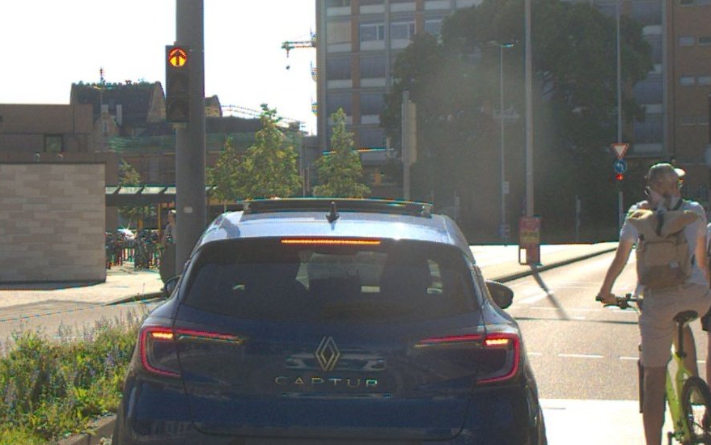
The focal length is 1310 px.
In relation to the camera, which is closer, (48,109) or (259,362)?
(259,362)

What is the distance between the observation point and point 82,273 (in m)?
32.1

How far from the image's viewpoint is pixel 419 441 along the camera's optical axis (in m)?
5.02

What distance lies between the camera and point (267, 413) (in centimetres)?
495

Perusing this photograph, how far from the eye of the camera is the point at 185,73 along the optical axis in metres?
14.0

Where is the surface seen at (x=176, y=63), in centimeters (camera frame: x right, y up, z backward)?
(-193, 163, -1400)

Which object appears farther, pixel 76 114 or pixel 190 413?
pixel 76 114

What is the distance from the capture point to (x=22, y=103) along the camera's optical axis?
68.3 meters

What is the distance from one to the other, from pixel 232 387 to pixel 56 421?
3939 mm

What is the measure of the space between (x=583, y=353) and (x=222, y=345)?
10732 mm

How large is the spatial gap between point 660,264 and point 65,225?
85.5 feet

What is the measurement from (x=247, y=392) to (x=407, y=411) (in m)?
0.61

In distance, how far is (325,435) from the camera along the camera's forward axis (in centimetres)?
490

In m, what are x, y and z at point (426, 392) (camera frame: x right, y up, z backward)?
(0.27, -0.61, -4.94)

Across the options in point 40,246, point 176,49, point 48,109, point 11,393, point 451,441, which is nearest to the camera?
point 451,441

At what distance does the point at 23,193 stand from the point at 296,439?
27.9m

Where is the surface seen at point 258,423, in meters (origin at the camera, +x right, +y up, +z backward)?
(-0.37, -0.72, -4.92)

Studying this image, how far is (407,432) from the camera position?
493cm

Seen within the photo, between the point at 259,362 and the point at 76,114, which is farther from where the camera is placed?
the point at 76,114

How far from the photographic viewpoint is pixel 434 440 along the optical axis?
4860mm

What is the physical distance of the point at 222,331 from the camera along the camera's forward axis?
16.4 ft

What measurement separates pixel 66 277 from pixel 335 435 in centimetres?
2795

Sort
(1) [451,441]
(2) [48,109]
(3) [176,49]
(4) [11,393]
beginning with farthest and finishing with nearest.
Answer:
(2) [48,109] → (3) [176,49] → (4) [11,393] → (1) [451,441]
